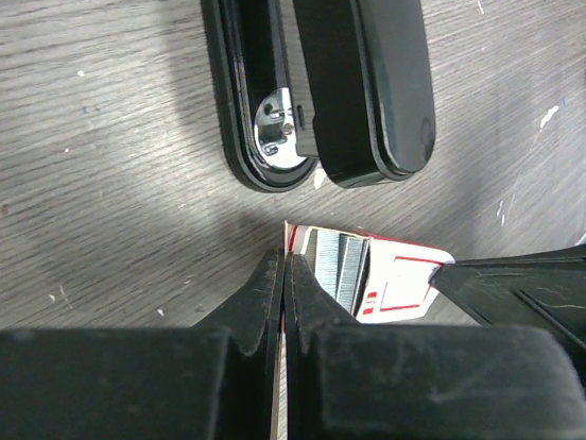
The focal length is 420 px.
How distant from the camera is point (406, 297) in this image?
20.5cm

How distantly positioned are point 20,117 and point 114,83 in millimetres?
26

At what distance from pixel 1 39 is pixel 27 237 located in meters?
0.050

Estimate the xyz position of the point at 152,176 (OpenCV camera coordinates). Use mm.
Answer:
(-44, -14, 130)

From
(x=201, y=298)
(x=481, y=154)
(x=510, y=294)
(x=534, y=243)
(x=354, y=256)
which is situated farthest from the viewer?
(x=534, y=243)

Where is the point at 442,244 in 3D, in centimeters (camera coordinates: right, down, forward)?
(8.9, 1.5, 25.0)

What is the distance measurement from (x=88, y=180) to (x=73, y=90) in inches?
0.97

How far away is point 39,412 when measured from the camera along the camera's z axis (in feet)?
0.099

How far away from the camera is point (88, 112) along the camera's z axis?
114mm

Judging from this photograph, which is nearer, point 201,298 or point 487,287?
point 201,298

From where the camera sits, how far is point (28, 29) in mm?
101

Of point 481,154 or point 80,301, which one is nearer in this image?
point 80,301

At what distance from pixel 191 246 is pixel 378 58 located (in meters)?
0.086

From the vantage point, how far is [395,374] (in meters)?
0.033

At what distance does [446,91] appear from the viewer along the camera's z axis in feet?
0.725

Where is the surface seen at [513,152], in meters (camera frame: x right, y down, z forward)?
(0.152, -0.046, 0.286)

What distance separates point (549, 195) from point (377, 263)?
0.242 meters

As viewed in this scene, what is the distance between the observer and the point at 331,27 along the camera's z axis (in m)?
0.101

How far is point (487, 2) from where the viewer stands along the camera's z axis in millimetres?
229

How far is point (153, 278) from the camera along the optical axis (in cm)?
13.7

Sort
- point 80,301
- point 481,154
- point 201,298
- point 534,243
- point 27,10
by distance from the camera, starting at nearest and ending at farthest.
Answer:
point 27,10
point 80,301
point 201,298
point 481,154
point 534,243

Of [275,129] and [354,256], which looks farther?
[354,256]

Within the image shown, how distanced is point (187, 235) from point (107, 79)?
0.179 ft
